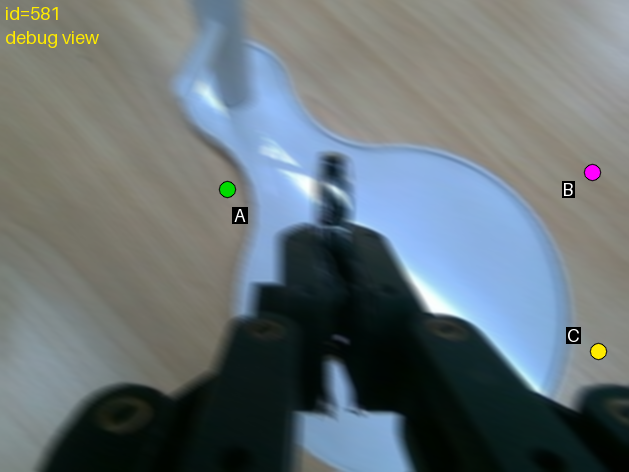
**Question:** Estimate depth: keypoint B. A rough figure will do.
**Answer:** 0.25 m

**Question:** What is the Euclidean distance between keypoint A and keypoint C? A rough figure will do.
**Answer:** 0.22 m

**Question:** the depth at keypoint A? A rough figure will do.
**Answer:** 0.23 m

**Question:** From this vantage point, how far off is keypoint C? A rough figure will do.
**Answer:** 0.23 m

